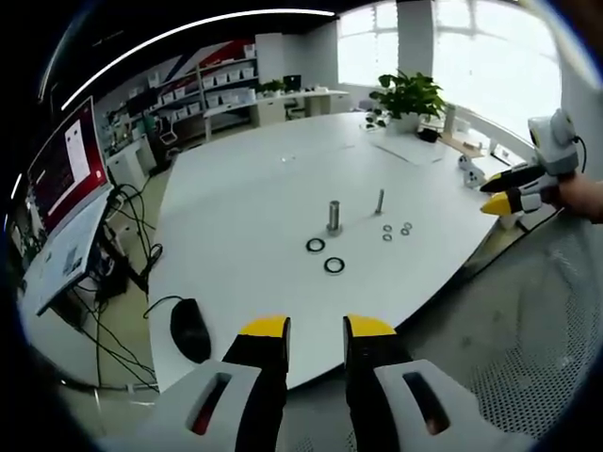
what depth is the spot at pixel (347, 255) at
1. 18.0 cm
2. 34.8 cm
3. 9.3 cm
2

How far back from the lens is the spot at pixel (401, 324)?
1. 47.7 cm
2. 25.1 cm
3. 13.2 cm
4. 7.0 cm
2

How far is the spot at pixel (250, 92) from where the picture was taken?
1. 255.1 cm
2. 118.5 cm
1

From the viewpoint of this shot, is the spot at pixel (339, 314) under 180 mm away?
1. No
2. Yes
1

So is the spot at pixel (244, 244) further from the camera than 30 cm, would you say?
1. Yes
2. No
1

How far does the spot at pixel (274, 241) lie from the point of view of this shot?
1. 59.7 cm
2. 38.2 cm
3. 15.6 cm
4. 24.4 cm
2

